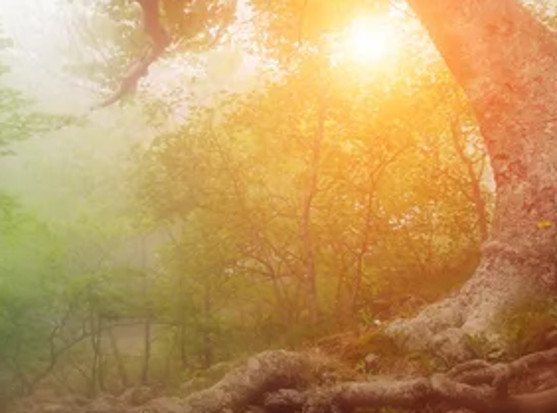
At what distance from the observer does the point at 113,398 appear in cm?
439

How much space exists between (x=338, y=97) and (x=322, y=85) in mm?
277

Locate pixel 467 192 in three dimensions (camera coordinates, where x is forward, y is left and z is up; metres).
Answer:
(9.56, -2.70, 0.21)

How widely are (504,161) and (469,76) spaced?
93 cm

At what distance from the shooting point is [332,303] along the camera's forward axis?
985cm

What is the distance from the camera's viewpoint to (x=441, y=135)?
9.35 m

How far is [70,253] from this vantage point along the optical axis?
1181cm

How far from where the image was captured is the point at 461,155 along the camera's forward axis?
362 inches

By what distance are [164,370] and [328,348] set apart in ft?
20.3

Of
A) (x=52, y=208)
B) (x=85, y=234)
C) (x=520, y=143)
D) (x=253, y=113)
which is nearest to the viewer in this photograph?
(x=520, y=143)

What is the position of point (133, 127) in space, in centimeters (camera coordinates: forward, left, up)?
(1789, 409, 222)

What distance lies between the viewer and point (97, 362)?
39.2ft

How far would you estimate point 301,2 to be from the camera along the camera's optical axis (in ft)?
32.9

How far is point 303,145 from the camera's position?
913cm

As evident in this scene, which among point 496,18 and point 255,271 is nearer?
point 496,18

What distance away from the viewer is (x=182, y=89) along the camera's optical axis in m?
10.1

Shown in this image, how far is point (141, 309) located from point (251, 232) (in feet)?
9.01

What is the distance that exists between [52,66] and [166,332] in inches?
228

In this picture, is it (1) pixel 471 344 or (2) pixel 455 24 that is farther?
(2) pixel 455 24

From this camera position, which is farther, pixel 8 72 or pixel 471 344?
pixel 8 72

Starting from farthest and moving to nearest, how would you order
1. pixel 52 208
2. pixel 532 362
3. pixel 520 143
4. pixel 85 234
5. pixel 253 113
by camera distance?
1. pixel 52 208
2. pixel 85 234
3. pixel 253 113
4. pixel 520 143
5. pixel 532 362

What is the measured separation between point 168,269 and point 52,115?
13.6ft

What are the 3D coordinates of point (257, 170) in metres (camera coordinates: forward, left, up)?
(9.71, 0.33, 0.54)
